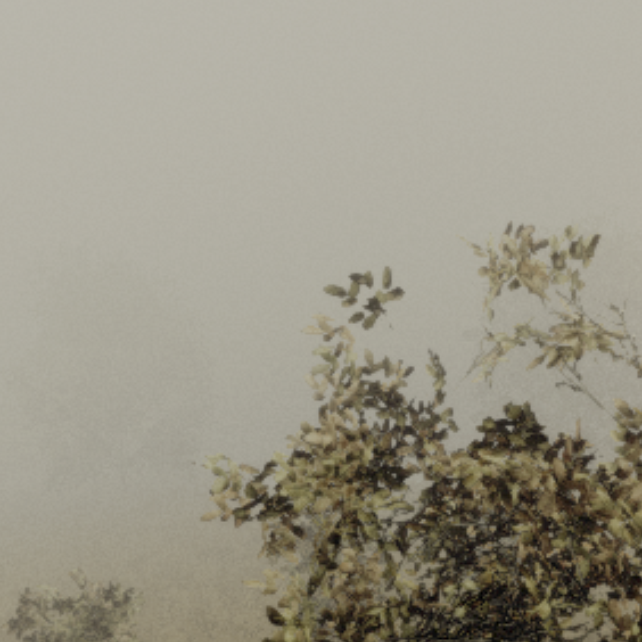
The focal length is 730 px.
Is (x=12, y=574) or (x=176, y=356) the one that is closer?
(x=12, y=574)

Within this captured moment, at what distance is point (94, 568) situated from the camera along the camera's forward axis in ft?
89.8

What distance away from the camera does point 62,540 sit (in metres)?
33.1

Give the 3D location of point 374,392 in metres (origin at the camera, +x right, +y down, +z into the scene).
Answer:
(0.40, 0.63, 6.24)

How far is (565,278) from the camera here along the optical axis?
16.3 feet

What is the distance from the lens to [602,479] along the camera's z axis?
18.3 feet

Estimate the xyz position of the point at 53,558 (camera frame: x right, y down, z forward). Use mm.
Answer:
(-11310, 10052, 29171)

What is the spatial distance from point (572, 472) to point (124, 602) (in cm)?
1067

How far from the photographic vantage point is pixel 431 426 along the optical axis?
6401mm

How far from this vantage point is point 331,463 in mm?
4545

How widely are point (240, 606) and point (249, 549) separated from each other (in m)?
8.03

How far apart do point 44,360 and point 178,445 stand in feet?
40.5

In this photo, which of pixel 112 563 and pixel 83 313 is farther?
pixel 83 313

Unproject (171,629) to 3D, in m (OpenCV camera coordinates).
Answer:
(-4.00, 8.14, 18.64)

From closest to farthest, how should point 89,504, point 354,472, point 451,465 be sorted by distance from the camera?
point 354,472 < point 451,465 < point 89,504

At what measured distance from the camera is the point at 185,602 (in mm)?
21746

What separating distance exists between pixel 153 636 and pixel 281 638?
1645cm

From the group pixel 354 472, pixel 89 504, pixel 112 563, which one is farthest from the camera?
pixel 89 504
